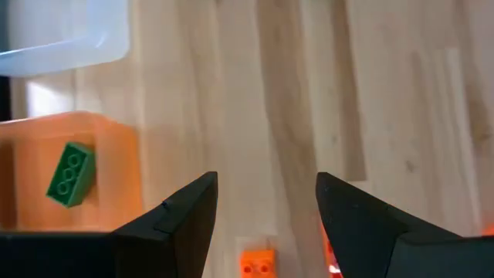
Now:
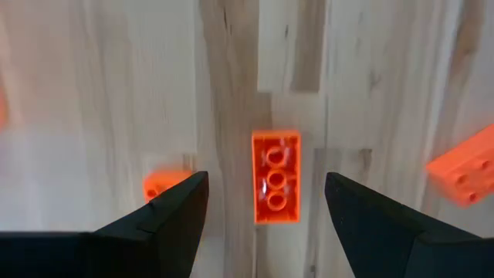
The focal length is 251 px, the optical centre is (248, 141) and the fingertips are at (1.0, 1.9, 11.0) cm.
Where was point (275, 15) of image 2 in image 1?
[324, 130]
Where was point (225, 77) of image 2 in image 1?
[293, 175]
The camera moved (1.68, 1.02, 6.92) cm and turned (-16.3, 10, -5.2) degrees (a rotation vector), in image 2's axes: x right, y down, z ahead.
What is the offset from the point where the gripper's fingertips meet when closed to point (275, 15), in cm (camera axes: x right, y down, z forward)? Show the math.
Same point in image 1: (324, 130)
Lens distortion: small
Corrected for the turn = (324, 130) rotated by (16.3, -10, 5.2) degrees = (284, 63)
Parallax in y = 63 - 15 = 48 px
Pixels from centre = 63 - 141 = -78 px
Depth = (focal length × move down - pixels from centre × move ahead) / parallax = (251 × 1.02 - (-78) × 6.92) / 48 = (256.02 - (-539.76)) / 48 = 795.78 / 48 = 16.6 cm
Right of the camera = (x - centre x) × depth / focal length = (275 - 248) × 16.6 / 251 = 1.8 cm
Down from the camera = (y - centre y) × depth / focal length = (15 - 141) × 16.6 / 251 = -8.3 cm
From the fingertips = (right, down, depth) - fingertips = (1.8, -8.3, 16.6) - (1.0, 1.9, 11.0) = (0.8, -10.2, 5.6) cm
If I closed now, would that point be between the fingertips? no
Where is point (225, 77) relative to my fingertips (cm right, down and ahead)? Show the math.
Same point in image 1: (293, 175)
Lens distortion: small
Corrected for the turn = (293, 175) rotated by (16.3, -10, 5.2) degrees = (249, 105)
Parallax in y = 105 - 77 = 28 px
Pixels from centre = 105 - 141 = -36 px
Depth = (focal length × move down - pixels from centre × move ahead) / parallax = (251 × 1.02 - (-36) × 6.92) / 28 = (256.02 - (-249.12)) / 28 = 505.14 / 28 = 18.0 cm
Right of the camera = (x - centre x) × depth / focal length = (225 - 248) × 18.0 / 251 = -1.6 cm
Down from the camera = (y - centre y) × depth / focal length = (77 - 141) × 18.0 / 251 = -4.6 cm
From the fingertips = (right, down, depth) - fingertips = (-1.6, -4.6, 18.0) - (1.0, 1.9, 11.0) = (-2.6, -6.5, 7.0) cm
If I closed now, would that point be between the fingertips? no
